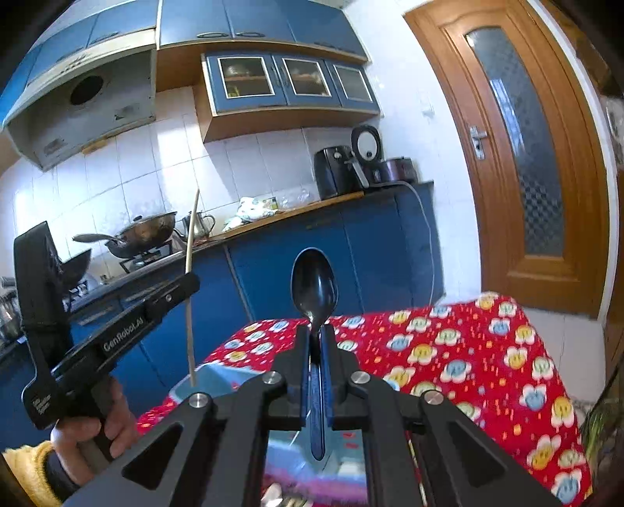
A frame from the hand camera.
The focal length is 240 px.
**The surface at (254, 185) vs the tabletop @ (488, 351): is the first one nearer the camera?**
nope

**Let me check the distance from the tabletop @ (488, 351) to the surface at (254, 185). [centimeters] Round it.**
Close to 127 cm.

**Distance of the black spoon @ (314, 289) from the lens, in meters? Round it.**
Approximately 0.13 m.

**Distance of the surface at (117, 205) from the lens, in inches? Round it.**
It's 33 in away.

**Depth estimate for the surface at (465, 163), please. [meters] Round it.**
About 1.04 m from the camera.

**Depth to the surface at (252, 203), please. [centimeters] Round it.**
Maybe 85 cm.

